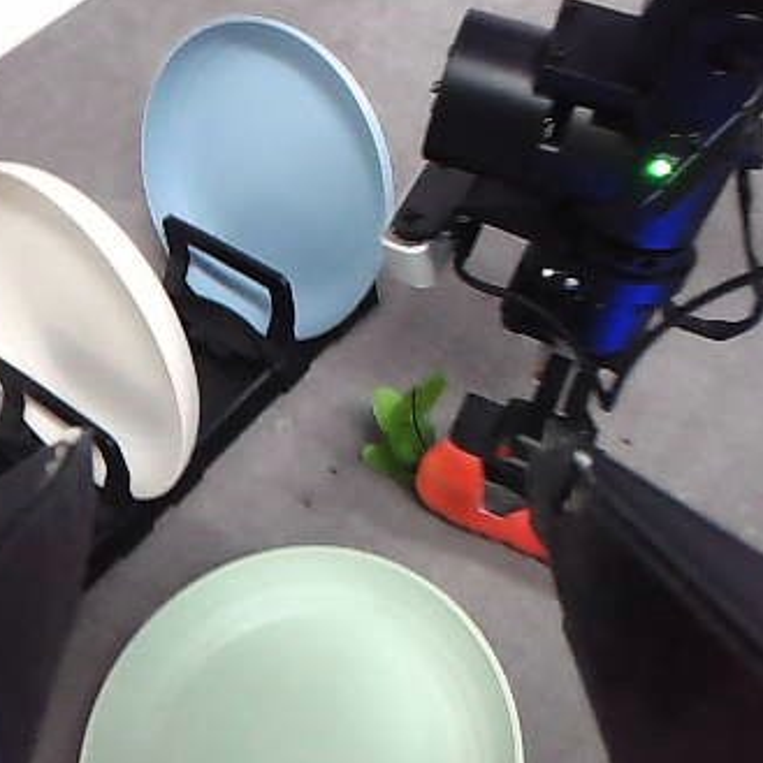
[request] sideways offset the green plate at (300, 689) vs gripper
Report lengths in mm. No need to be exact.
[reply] Left 8 mm
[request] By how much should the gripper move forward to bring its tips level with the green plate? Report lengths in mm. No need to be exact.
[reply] Approximately 296 mm
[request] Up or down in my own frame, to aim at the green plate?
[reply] Down
